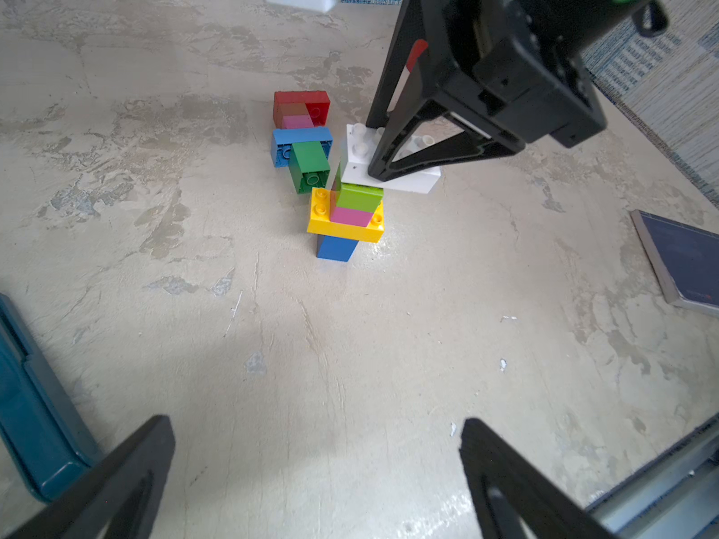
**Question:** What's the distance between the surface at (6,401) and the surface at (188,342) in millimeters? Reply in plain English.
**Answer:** The distance of the surface at (6,401) from the surface at (188,342) is about 101 millimetres.

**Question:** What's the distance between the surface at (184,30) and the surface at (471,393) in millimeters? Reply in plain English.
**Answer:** The distance of the surface at (184,30) from the surface at (471,393) is about 538 millimetres.

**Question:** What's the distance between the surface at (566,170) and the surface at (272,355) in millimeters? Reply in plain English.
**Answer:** The distance of the surface at (566,170) from the surface at (272,355) is about 479 millimetres.

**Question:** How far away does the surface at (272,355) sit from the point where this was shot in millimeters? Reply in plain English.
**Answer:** From the lens, the surface at (272,355) is about 236 millimetres away.

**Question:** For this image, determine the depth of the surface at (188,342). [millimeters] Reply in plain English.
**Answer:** The picture puts the surface at (188,342) at a depth of 220 millimetres.

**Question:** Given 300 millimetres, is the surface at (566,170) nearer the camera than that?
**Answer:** No

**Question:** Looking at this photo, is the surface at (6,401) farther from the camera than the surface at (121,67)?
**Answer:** No

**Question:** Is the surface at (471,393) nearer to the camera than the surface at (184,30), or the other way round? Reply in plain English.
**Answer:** From the camera's viewpoint, the closer of the surface at (184,30) and the surface at (471,393) is the surface at (471,393).

